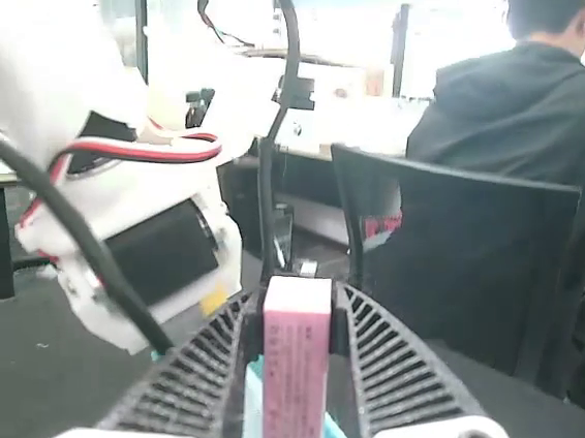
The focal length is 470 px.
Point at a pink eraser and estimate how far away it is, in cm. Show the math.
Pixel: (297, 303)
Edge pixels: (264, 373), (326, 374)
Apparent size = √((326 - 264)² + (374 - 373)²) = 62 px
Real size ≈ 1.7 cm
Depth = focal length × real size / apparent size = 470 × 1.7 / 62 = 12.9 cm
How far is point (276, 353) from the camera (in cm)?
12.4
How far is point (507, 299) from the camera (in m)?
0.681
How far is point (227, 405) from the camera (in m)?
0.087
